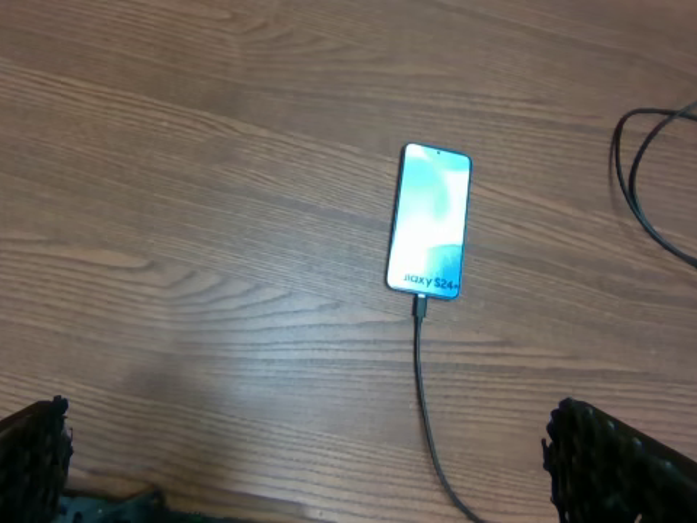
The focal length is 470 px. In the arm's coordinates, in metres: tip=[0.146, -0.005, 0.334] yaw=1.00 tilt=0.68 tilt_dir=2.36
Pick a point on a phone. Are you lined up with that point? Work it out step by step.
Phone: at (433, 186)
Spot straight below the gripper: (229, 377)
Offset right in the picture ≈ 0.201 m
Offset up in the picture ≈ 0.192 m
Picture right, in the arm's axes = (cos(yaw), sin(yaw)) = (cos(1.00), sin(1.00)) = (0.540, 0.841)
Picture up, in the arm's axes = (-sin(yaw), cos(yaw)) = (-0.841, 0.540)
Move = offset right × picture right + offset up × picture up = 0.201 × (0.540, 0.841) + 0.192 × (-0.841, 0.540) = (-0.053, 0.273) m
Goal = tip + move = (0.146, -0.005) + (-0.053, 0.273) = (0.093, 0.268) m
Length of the move = √((-0.053)² + 0.273²) = 0.278 m
Lined up (within 0.02 m)? 0.278 ≥ 0.02, so no
